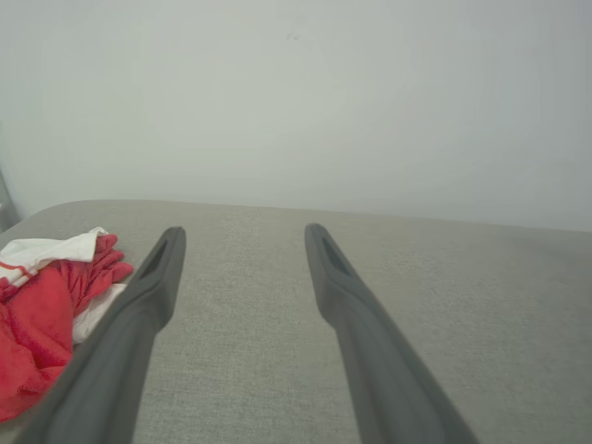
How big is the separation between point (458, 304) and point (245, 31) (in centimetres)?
52.6

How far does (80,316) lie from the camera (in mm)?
236

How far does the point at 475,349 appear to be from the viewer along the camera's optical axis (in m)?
0.269

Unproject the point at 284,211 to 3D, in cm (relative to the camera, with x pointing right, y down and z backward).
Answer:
(-1.9, -1.7, -47.8)

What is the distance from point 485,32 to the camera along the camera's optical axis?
54.5 centimetres

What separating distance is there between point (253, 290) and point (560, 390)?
25.6 centimetres

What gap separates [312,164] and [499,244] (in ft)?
1.133

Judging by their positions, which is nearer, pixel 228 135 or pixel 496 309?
pixel 496 309

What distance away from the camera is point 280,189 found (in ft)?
2.156

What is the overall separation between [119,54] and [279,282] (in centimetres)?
52.8

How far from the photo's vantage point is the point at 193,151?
0.608 m

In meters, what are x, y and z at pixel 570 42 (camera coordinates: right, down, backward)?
(0.493, -0.322, -0.560)

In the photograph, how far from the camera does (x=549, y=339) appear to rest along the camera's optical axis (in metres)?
0.290

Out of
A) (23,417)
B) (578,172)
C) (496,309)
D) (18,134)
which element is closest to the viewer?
(23,417)

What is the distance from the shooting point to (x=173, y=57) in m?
0.523

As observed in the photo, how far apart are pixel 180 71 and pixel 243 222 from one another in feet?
1.099

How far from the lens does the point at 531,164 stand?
26.19 inches

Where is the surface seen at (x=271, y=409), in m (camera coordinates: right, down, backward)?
(-0.017, 0.126, -0.204)

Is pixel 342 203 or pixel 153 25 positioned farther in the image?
pixel 342 203

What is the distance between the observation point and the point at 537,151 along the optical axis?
65.2 cm

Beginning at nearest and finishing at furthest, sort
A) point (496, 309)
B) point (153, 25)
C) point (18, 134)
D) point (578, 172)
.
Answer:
point (496, 309)
point (153, 25)
point (18, 134)
point (578, 172)

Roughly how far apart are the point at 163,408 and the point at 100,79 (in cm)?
59.9
